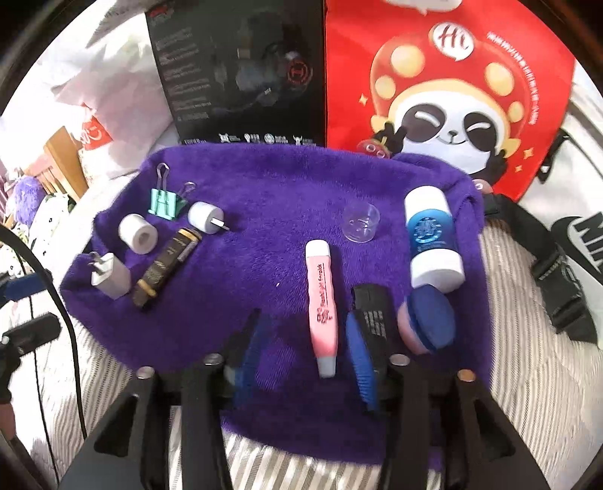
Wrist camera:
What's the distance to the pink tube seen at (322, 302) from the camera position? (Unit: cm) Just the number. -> 13.4
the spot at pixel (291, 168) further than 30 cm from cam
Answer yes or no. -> No.
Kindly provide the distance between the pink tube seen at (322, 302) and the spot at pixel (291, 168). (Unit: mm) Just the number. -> 128
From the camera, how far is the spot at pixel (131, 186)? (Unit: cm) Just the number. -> 19.3
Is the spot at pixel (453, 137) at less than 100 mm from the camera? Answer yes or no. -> No.
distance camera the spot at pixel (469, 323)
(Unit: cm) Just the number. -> 10.9
